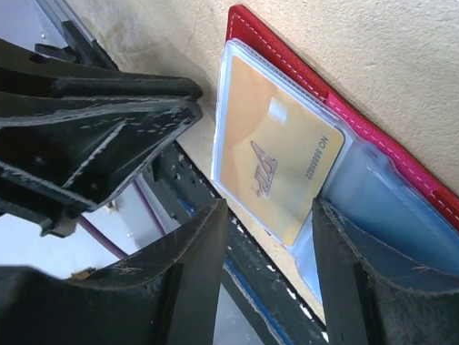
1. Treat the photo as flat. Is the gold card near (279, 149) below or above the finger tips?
Above.
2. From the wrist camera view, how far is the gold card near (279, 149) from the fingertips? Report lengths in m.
Approx. 0.025 m.
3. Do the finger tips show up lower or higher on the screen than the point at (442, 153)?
Lower.
